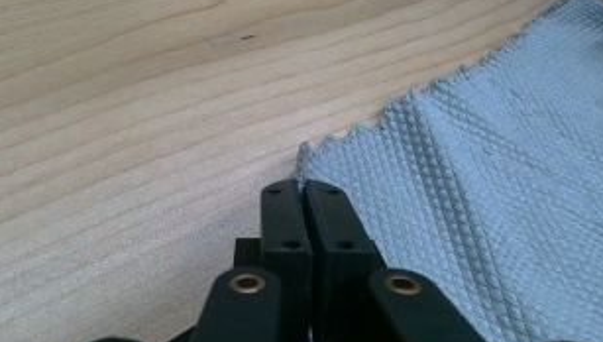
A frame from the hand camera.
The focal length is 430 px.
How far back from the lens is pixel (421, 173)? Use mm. Roughly 126 mm.
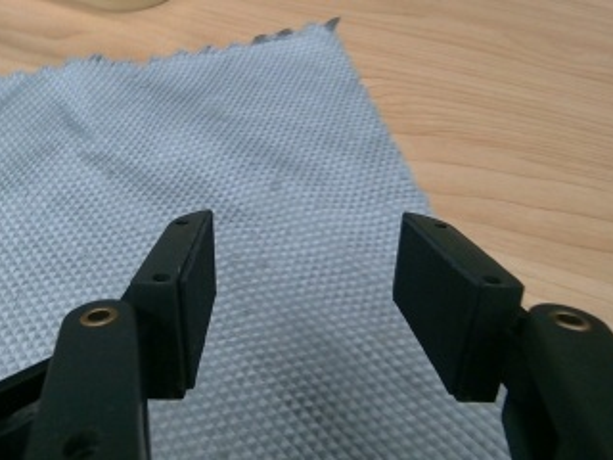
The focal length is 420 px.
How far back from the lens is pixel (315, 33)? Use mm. Roughly 223 mm.
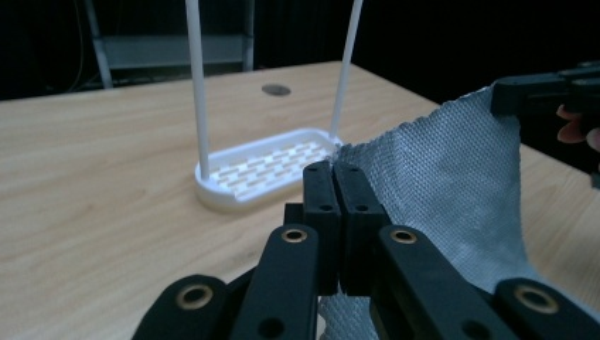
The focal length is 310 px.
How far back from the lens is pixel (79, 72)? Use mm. Roughly 1599 mm.
